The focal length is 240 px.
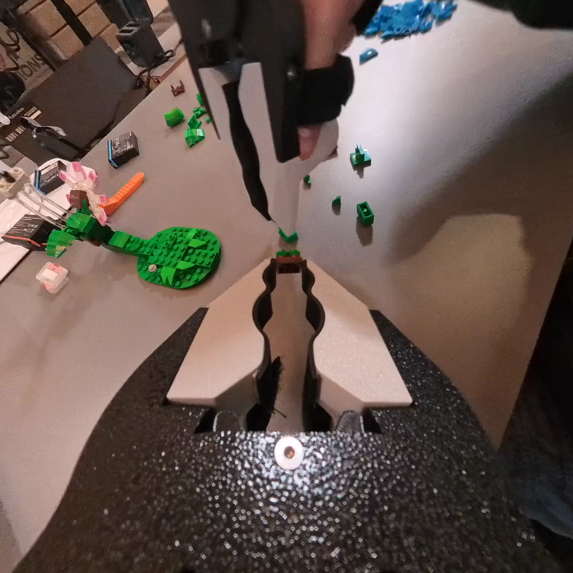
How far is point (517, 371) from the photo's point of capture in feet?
0.43

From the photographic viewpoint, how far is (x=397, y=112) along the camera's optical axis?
24.0cm

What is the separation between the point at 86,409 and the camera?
0.629 feet

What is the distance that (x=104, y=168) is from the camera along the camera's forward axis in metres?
0.35

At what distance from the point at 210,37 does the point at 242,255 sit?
0.447ft

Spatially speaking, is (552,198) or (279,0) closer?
(279,0)

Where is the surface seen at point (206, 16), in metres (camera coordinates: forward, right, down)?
(0.106, -0.035, -0.119)

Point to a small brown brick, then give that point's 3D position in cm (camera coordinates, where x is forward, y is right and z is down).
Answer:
(289,267), at (14.8, 0.2, -1.2)

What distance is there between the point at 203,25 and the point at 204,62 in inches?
0.99

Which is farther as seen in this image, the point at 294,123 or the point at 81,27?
the point at 81,27

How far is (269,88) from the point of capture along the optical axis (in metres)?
0.10

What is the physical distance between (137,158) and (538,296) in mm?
449

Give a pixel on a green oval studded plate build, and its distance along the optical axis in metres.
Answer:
[180,257], 0.220 metres

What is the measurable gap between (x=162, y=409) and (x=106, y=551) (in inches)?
1.02

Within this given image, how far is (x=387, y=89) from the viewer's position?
0.846 feet

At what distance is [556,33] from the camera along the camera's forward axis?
0.23 meters

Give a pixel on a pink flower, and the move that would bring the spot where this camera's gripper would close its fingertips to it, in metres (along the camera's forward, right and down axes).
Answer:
(84,192), offset (0.079, -0.195, -0.075)

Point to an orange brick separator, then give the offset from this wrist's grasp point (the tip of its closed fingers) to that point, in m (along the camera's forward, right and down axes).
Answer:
(124, 193), offset (0.146, -0.201, -0.100)

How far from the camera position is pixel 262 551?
3.8 centimetres

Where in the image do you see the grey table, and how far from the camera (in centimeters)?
(434, 124), 22.0 centimeters

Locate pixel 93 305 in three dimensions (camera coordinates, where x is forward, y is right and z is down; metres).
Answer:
(0.239, -0.192, 0.019)

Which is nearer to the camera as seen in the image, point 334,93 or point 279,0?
point 279,0
